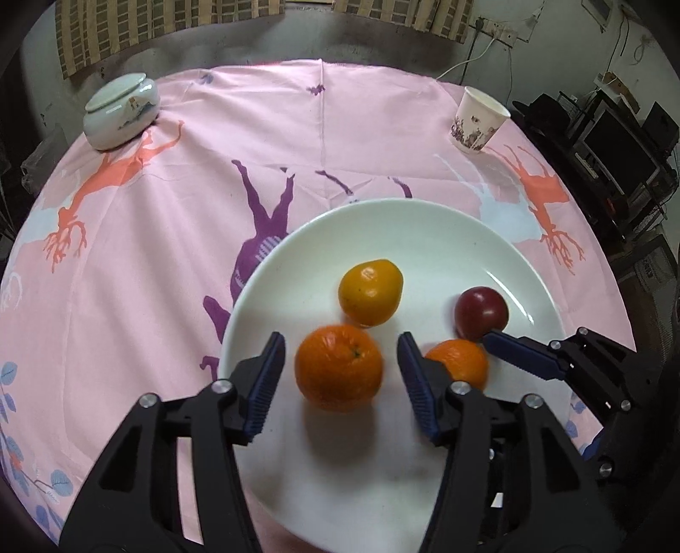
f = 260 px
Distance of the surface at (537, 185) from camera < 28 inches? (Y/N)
Y.
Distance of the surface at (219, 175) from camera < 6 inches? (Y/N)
N.
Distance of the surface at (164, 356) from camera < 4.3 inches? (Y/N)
N.
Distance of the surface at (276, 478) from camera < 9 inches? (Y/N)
Y.
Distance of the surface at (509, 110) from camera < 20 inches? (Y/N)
N.
